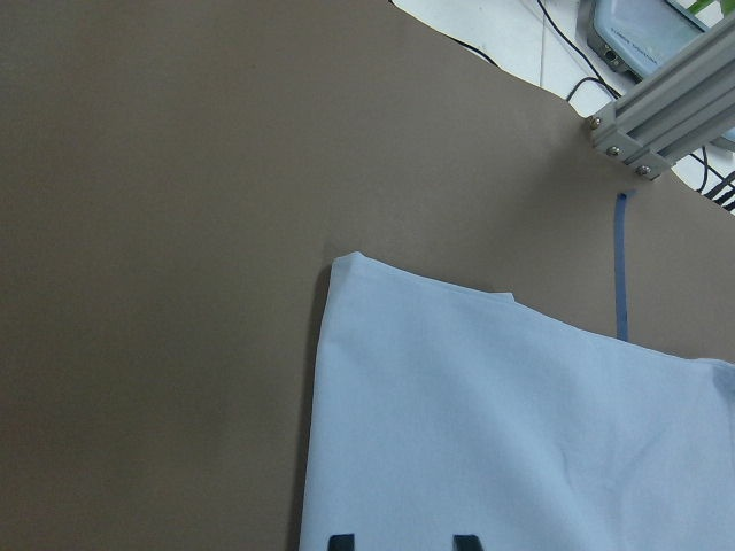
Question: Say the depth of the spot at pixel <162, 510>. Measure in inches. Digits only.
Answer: 7.8

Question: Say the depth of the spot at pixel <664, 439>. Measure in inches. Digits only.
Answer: 13.1

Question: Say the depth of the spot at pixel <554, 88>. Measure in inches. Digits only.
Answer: 24.7

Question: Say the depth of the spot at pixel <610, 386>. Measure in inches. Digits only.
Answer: 12.9

